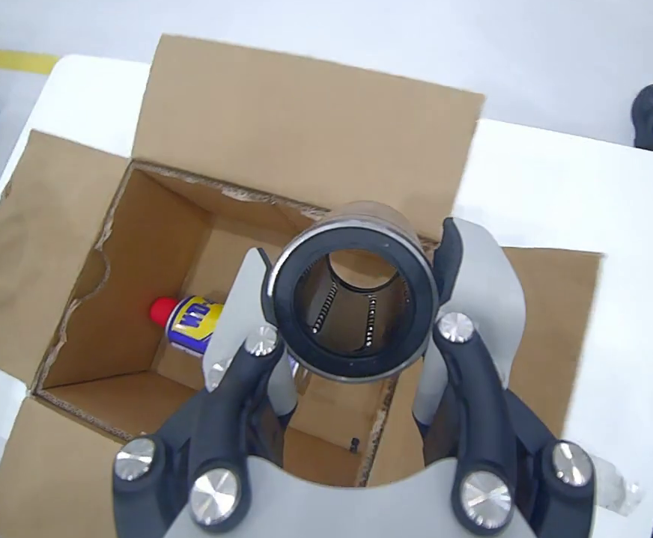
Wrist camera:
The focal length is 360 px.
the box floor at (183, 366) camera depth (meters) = 0.475
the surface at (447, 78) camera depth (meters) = 1.121
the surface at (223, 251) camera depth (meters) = 0.488
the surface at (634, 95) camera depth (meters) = 0.967
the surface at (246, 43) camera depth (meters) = 1.317
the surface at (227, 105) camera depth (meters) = 0.320
